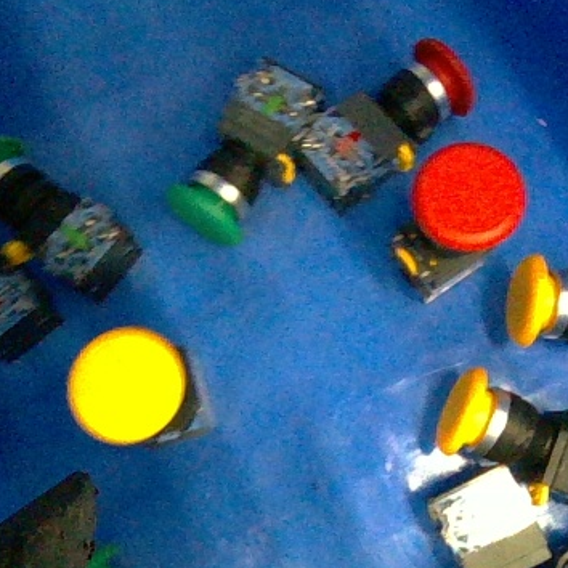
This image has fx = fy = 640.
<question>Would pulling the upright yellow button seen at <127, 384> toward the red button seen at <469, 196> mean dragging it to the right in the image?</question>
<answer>yes</answer>
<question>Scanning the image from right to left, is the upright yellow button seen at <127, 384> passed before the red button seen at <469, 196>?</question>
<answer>no</answer>
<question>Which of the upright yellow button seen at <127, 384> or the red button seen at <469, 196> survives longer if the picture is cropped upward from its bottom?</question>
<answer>the red button</answer>
